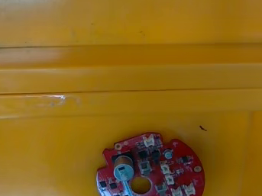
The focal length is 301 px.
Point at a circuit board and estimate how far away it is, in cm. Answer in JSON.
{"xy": [150, 180], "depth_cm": 25.8}
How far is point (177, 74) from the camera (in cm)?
17.5
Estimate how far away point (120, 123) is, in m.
0.250
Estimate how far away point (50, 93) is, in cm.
17.4
